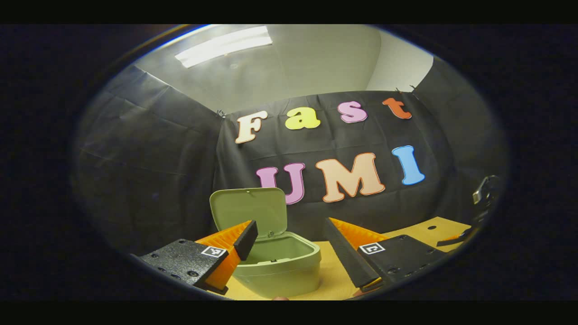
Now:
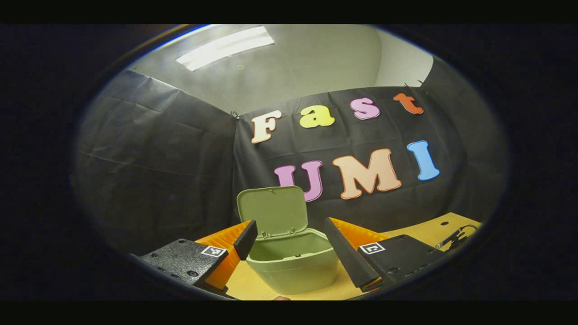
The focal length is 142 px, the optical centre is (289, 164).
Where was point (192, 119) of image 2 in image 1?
[177, 115]
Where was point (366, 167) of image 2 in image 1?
[350, 170]
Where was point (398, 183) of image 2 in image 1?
[381, 187]
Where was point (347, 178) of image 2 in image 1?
[329, 182]
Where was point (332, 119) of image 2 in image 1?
[318, 121]
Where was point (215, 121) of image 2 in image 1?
[200, 119]
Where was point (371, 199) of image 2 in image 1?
[353, 203]
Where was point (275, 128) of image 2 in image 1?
[260, 129]
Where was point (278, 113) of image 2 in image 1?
[264, 114]
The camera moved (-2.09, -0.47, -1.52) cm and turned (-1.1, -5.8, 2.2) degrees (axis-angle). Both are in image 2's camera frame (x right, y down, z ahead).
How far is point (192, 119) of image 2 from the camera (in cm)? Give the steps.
Same point in image 1: (177, 115)
Lens distortion: too large to triangulate
Depth by eye ≈ 75.3 cm
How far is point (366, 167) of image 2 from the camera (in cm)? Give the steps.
Same point in image 1: (350, 170)
Lens distortion: too large to triangulate
Depth by eye ≈ 69.0 cm
